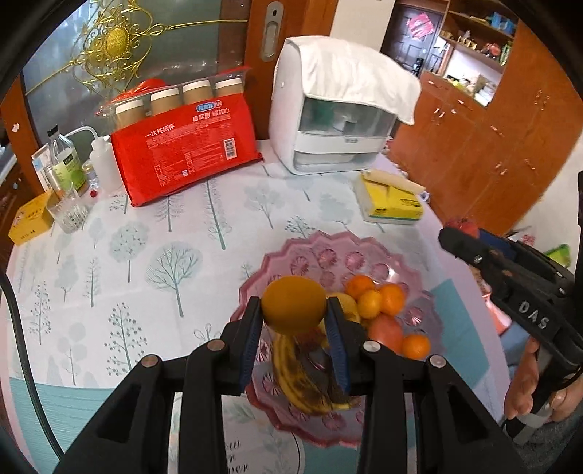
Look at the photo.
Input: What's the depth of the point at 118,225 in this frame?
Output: Maybe 0.337 metres.
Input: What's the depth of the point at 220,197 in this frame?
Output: Maybe 0.408 metres.
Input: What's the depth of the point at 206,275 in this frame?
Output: Maybe 0.317 metres.
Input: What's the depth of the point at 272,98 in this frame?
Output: Maybe 0.428 metres.
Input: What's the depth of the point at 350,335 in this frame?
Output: Maybe 0.086 metres.
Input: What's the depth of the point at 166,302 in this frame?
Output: Maybe 0.282 metres.
